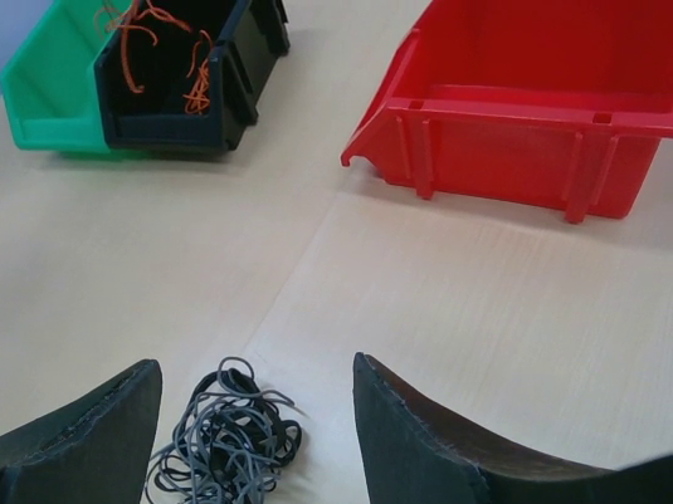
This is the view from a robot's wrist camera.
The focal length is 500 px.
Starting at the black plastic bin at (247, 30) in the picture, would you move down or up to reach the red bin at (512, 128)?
Down.
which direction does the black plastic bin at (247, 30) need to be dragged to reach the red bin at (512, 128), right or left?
Right.
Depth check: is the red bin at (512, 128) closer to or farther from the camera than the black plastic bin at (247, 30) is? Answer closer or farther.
Closer.
